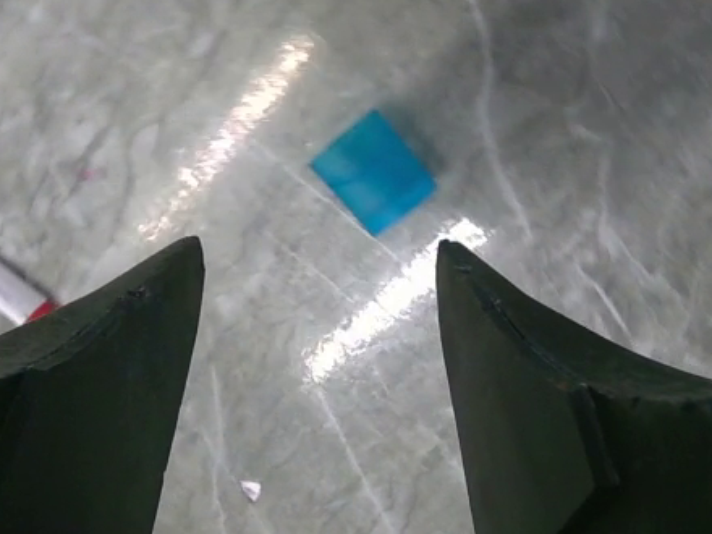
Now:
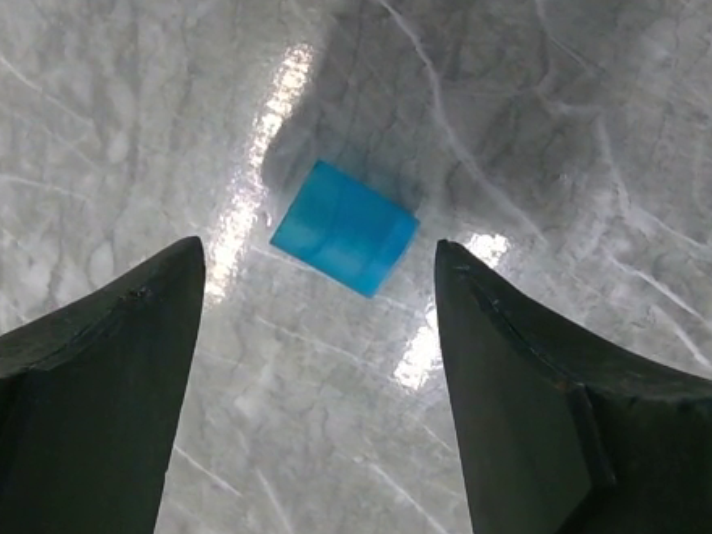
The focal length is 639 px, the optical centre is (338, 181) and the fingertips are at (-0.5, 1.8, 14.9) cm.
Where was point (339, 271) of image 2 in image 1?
[357, 205]
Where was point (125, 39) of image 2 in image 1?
out of view
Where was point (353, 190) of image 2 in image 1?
[393, 143]
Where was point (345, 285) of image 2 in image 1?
[356, 221]
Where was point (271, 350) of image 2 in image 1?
[266, 261]
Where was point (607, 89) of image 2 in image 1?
[620, 127]
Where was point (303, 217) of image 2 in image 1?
[346, 151]
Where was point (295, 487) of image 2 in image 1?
[240, 390]
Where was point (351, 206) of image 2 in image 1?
[387, 155]
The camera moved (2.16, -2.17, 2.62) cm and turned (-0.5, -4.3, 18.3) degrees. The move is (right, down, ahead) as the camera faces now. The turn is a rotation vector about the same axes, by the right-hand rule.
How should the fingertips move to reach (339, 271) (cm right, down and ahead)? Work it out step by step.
Match in image 1: (357, 205)
Lens distortion: small
Without the rotation = (357, 205) rotated by (0.5, 4.3, -18.3) degrees = (410, 185)
Shift in y = 185 - 271 = -86 px
Pixels from centre = 185 - 181 = 4 px
Depth = (focal length * move down - pixels from centre * move ahead) / shift = (639 * (-2.17) - 4 * 2.62) / (-86) = (-1386.63 - 10.48) / (-86) = -1397.11 / (-86) = 16.2 cm
Right of the camera = (x - centre x) * depth / focal length = (339 - 338) * 16.2 / 639 = 0.0 cm
Down from the camera = (y - centre y) * depth / focal length = (271 - 181) * 16.2 / 639 = 2.3 cm
From the fingertips = (right, down, depth) - fingertips = (0.0, 2.3, 16.2) - (-0.5, 1.8, 14.9) = (0.5, 0.5, 1.3) cm
Between the fingers? maybe
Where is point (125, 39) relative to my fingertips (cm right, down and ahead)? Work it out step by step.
Match in image 1: out of view, so can't triangulate
Estimated depth ~ 16.5 cm
Right of the camera = (x - centre x) * depth / focal length = (125 - 338) * 16.5 / 639 = -5.5 cm
Down from the camera = (y - centre y) * depth / focal length = (39 - 181) * 16.5 / 639 = -3.7 cm
From the fingertips = (right, down, depth) - fingertips = (-5.5, -3.7, 16.5) - (-0.5, 1.8, 14.9) = (-5.0, -5.5, 1.6) cm
Between the fingers? no
